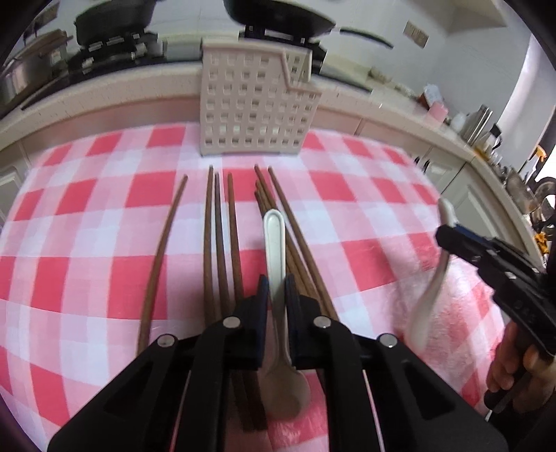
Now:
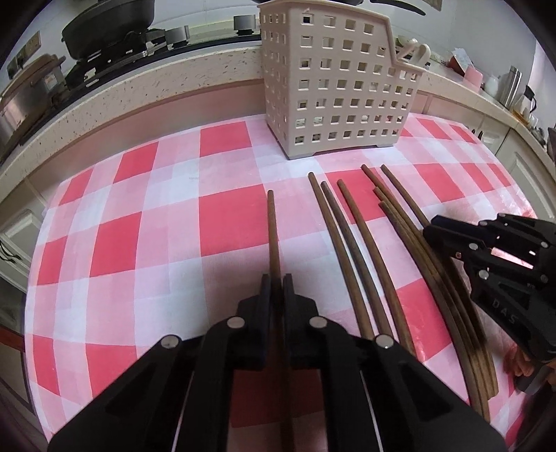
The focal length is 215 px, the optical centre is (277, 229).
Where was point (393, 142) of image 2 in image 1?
[297, 152]
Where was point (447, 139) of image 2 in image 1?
[367, 157]
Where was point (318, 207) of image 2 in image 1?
[206, 190]
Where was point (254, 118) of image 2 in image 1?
[193, 124]
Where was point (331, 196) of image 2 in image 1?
[218, 183]
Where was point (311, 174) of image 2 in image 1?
[211, 167]
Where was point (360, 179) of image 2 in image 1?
[249, 175]
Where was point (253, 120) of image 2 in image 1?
[191, 126]
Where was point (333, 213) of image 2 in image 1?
[214, 194]
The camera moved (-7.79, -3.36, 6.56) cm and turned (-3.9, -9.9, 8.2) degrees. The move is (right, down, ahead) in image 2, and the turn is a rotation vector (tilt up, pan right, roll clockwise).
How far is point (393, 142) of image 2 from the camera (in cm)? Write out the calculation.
Match in image 1: (297, 152)
Lens distortion: too large to triangulate
Depth by eye ≈ 21.2 cm
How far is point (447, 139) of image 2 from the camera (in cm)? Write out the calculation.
Match in image 1: (367, 157)
Lens distortion: too large to triangulate
Depth by eye ≈ 25.0 cm
